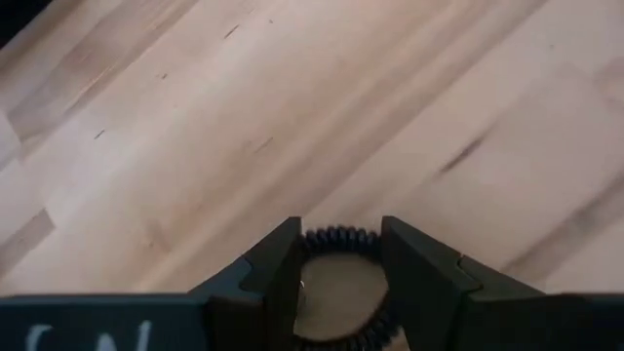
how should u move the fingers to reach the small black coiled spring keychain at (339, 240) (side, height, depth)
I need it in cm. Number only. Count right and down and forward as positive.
[-0.2, +0.1, -0.3]
